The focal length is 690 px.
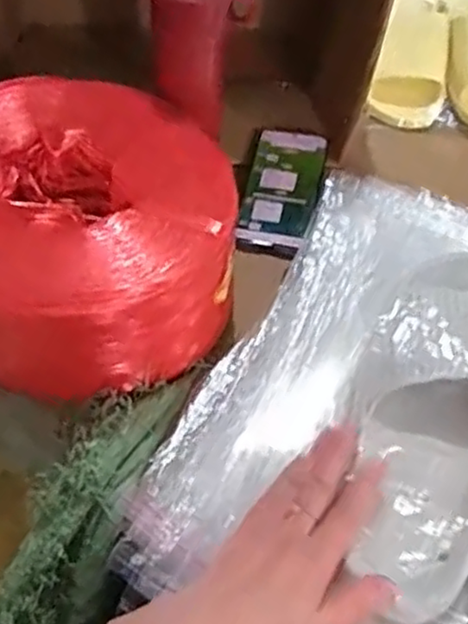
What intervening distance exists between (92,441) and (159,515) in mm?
77

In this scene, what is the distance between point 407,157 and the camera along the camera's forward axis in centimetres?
79.3

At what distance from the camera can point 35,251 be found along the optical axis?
0.514 m

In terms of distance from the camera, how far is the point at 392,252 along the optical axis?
0.595m

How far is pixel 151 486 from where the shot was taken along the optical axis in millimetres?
501

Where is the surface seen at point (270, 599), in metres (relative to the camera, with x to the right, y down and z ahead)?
(0.023, 0.182, 0.433)

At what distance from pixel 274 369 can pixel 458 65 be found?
1.565 feet

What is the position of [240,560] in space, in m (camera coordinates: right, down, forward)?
(0.004, 0.166, 0.455)

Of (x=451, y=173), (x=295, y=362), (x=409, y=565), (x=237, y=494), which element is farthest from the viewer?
(x=451, y=173)

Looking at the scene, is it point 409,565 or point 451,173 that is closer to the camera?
point 409,565

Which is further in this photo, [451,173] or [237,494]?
[451,173]

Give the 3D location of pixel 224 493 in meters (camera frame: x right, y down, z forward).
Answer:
(-0.007, 0.134, 0.505)

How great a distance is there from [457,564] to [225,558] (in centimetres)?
15.1

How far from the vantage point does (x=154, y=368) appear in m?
0.553

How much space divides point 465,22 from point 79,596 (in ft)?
2.389

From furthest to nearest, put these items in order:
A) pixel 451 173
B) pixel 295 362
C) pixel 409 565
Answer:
pixel 451 173 > pixel 295 362 > pixel 409 565

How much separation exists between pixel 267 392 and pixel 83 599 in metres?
0.213

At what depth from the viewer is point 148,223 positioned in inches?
20.83

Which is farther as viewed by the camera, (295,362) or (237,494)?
(295,362)

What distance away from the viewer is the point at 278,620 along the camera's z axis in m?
0.428

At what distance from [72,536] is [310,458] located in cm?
18.8

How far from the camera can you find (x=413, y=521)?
472 millimetres

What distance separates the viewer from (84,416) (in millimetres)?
543
